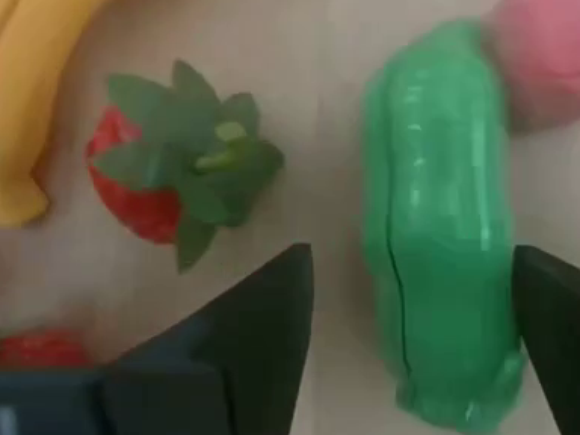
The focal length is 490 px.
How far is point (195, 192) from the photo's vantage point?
0.318ft

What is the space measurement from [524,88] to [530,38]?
10mm

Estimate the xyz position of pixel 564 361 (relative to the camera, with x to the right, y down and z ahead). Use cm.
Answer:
(4.6, 2.4, 7.7)

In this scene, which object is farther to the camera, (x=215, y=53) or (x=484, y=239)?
(x=215, y=53)

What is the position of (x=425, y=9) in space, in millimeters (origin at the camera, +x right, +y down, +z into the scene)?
(33, -51, 116)

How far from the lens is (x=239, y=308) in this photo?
75mm

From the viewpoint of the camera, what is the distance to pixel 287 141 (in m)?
0.12

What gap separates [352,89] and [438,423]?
0.259ft

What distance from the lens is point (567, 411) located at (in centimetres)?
7.8

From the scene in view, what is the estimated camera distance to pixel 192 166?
9.5 cm

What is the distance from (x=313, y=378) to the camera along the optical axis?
0.12 meters

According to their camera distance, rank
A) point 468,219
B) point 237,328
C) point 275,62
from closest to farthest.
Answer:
point 237,328 < point 468,219 < point 275,62

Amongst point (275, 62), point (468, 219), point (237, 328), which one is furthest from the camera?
point (275, 62)

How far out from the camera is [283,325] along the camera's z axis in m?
0.09

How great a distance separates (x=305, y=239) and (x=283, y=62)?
0.04m

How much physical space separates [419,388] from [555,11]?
0.08 meters

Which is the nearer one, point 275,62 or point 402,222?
point 402,222

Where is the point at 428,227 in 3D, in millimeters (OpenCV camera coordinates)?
(27, 2, 94)

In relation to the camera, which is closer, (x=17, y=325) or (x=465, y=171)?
(x=465, y=171)

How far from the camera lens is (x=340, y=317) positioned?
4.86 inches

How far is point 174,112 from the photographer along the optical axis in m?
0.10

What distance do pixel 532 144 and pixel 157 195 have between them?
0.09 metres
